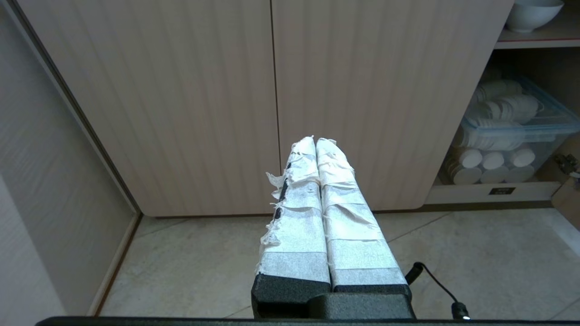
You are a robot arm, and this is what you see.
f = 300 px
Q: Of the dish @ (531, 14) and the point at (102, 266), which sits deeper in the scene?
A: point at (102, 266)
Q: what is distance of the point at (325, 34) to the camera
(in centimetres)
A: 53.2
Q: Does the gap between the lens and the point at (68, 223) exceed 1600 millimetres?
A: No.
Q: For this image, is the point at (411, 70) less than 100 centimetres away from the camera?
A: Yes.
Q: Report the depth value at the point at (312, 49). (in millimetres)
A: 550
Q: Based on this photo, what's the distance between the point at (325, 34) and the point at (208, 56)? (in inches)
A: 8.7
